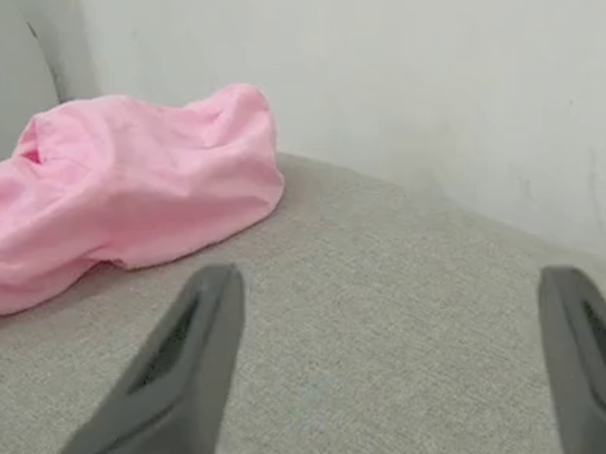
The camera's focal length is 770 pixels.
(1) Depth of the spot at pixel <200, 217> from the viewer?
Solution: 45.7 cm
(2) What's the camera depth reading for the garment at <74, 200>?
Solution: 41.0 cm
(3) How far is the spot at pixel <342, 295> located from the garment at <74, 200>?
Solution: 14.6 cm
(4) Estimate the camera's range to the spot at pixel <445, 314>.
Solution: 38.5 cm
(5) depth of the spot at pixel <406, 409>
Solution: 32.3 cm
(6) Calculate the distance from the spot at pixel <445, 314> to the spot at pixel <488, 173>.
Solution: 28.3 cm
